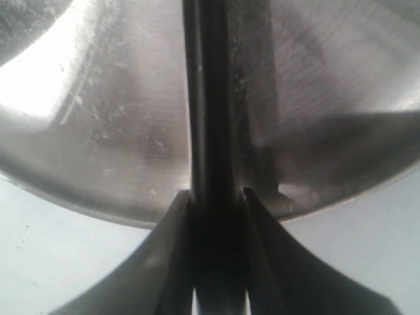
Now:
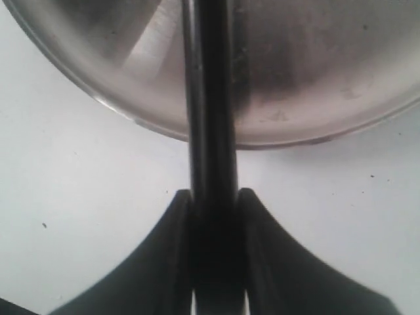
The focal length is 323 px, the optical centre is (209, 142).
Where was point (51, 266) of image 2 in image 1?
out of view
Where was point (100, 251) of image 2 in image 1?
out of view
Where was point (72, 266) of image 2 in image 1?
out of view
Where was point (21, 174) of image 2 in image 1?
out of view
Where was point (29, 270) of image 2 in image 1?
out of view
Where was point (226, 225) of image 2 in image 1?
moved
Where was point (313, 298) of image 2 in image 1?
on the gripper
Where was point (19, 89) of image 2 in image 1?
out of view
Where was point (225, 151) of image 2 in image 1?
moved
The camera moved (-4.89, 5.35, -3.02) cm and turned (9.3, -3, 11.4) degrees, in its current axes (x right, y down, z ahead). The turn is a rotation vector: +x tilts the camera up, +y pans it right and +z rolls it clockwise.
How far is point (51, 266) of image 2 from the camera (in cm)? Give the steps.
Same point in image 1: out of view, so can't triangulate
Depth by eye ~ 22.9 cm
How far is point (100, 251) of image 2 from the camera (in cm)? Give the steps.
Same point in image 1: out of view, so can't triangulate
Depth by eye ~ 21.8 cm
